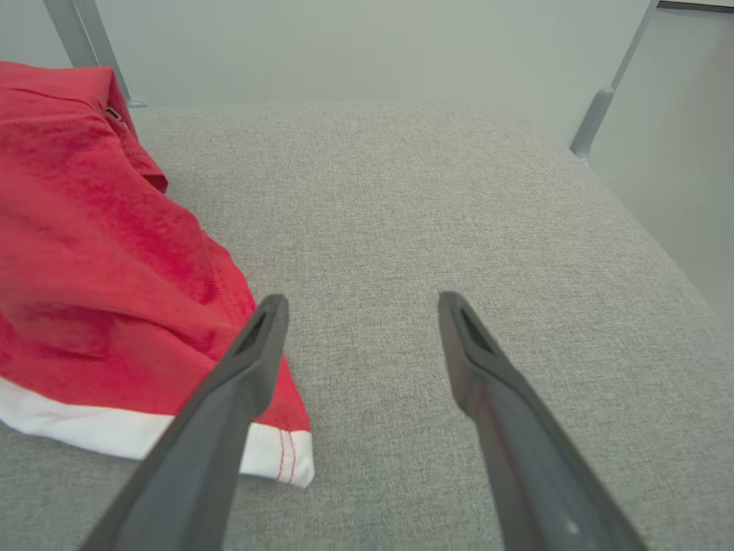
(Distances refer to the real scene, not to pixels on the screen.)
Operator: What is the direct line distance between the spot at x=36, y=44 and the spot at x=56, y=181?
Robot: The distance is about 26.3 in.
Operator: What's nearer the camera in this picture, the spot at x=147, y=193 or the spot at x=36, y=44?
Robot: The spot at x=147, y=193 is the nearer one.
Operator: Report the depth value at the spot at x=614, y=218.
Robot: Close to 12.2 in.
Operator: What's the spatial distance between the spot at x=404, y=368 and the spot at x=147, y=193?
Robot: Approximately 6.2 in.
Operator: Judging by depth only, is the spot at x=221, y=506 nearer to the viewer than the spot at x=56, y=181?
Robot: Yes
